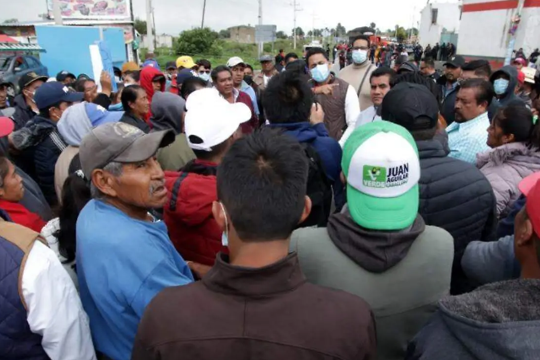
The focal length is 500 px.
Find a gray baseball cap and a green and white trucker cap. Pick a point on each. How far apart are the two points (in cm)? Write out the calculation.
Gray baseball cap: at (120, 145), depth ≈ 114.4 cm
Green and white trucker cap: at (381, 176), depth ≈ 97.5 cm
Difference in the image plane ≈ 57.7 cm
Depth difference = 114.4 - 97.5 = 16.9 cm
Straight-line distance = √(difference in the image plane² + depth difference²) = √(57.7² + 16.9²) = 60.1 cm
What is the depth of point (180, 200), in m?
1.267
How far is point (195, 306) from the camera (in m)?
0.789
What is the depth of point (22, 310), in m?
0.967
